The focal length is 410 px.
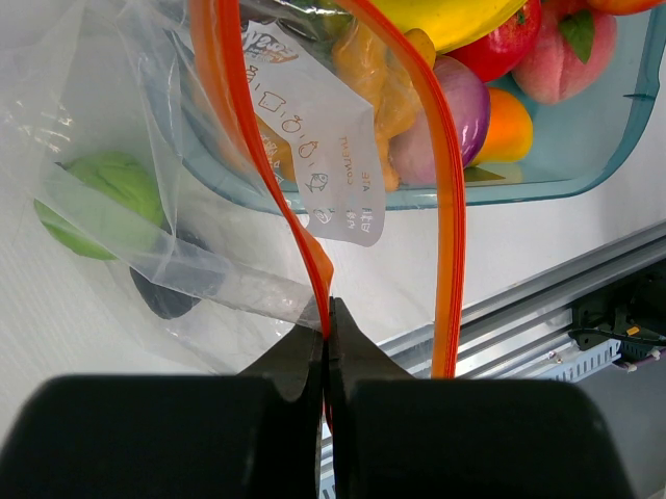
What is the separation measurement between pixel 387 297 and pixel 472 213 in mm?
116

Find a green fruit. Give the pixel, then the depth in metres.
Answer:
(99, 203), 0.249 metres

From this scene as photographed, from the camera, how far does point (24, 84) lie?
25.3 cm

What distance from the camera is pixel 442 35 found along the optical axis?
9.05 inches

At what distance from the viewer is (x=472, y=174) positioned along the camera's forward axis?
1.041 feet

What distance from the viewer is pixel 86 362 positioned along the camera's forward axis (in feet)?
1.04

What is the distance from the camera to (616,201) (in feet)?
1.46

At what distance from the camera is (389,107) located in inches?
8.88

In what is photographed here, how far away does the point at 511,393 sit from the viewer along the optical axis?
0.106 ft

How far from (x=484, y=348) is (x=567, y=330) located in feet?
0.39

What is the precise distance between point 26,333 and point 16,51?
0.637ft

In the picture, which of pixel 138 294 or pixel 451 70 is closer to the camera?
pixel 451 70

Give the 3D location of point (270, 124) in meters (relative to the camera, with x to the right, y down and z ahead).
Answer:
(-0.029, -0.059, 0.184)

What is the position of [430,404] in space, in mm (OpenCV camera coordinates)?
(7, 12, 32)

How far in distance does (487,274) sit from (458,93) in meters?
0.23

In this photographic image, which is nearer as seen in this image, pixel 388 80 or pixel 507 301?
pixel 388 80

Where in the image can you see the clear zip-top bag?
[156,156]

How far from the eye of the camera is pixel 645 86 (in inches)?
12.15

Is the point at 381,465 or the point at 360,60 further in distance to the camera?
the point at 360,60
